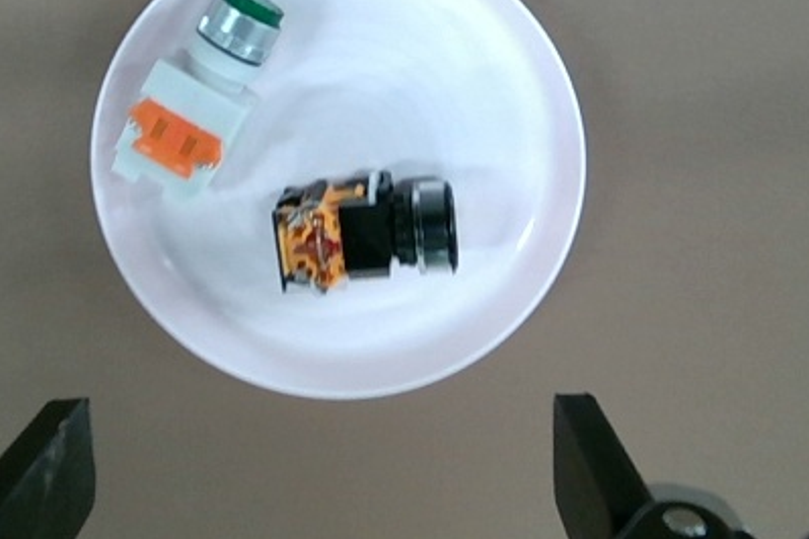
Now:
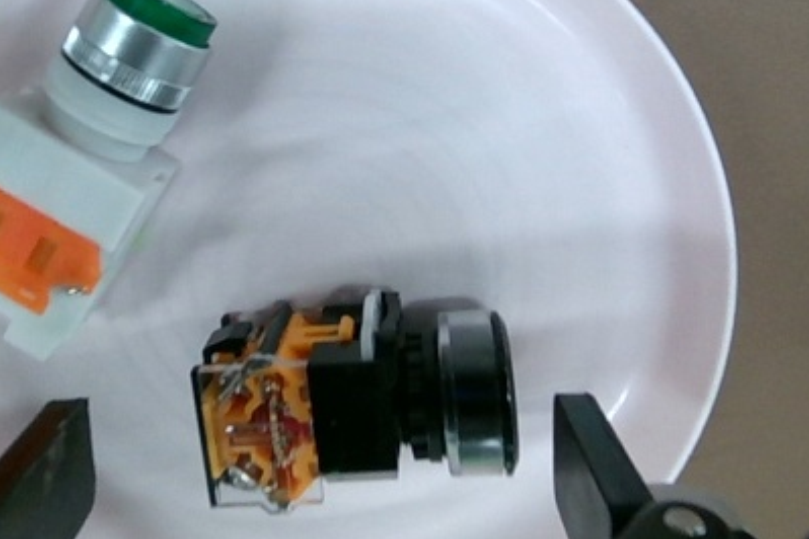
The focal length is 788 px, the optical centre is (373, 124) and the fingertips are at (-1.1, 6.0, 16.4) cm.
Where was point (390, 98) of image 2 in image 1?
[386, 57]
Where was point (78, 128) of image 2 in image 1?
[209, 74]
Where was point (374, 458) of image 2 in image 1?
[377, 261]
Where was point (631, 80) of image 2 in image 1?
[526, 46]
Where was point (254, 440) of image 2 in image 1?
[308, 253]
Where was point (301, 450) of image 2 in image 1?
[334, 258]
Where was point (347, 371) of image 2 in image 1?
[361, 210]
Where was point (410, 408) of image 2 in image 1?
[396, 232]
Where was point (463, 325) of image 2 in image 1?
[427, 189]
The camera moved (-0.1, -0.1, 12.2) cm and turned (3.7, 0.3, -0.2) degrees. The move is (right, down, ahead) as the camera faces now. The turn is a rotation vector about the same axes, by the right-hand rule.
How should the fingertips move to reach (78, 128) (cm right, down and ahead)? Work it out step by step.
Match in image 1: (209, 74)
Lens distortion: small
With the camera's turn undone = (209, 74) rotated by (-3.7, -0.3, 0.2) degrees = (205, 124)
Disparity in x = 205 - 78 = 127 px
Pixels from centre = 205 - 373 = -168 px
Depth = (focal length * move right - pixels from centre * move ahead) / disparity = (788 * (-0.1) - (-168) * 12.2) / 127 = (-78.8 - (-2049.6)) / 127 = 1970.8 / 127 = 15.5 cm
Right of the camera = (x - centre x) * depth / focal length = (78 - 373) * 15.5 / 788 = -5.8 cm
Down from the camera = (y - centre y) * depth / focal length = (128 - 124) * 15.5 / 788 = 0.1 cm
Offset = (right, down, depth) - fingertips = (-5.8, 0.1, 15.5) - (-1.1, 6.0, 16.4) = (-4.7, -5.9, -0.9) cm
Between the fingers? no
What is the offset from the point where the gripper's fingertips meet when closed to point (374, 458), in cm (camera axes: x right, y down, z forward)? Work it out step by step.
Match in image 1: (377, 261)
Lens distortion: small
With the camera's turn undone = (377, 261) rotated by (-3.7, -0.3, 0.2) degrees = (372, 314)
Disparity in y = 314 - 458 = -144 px
Pixels from centre = 314 - 124 = 190 px
Depth = (focal length * move down - pixels from centre * move ahead) / disparity = (788 * (-0.1) - 190 * 12.2) / (-144) = (-78.8 - 2318) / (-144) = -2396.8 / (-144) = 16.6 cm
Right of the camera = (x - centre x) * depth / focal length = (374 - 373) * 16.6 / 788 = 0.0 cm
Down from the camera = (y - centre y) * depth / focal length = (458 - 124) * 16.6 / 788 = 7.0 cm
Offset = (right, down, depth) - fingertips = (0.0, 7.0, 16.6) - (-1.1, 6.0, 16.4) = (1.1, 1.0, 0.2) cm
Between the fingers? maybe
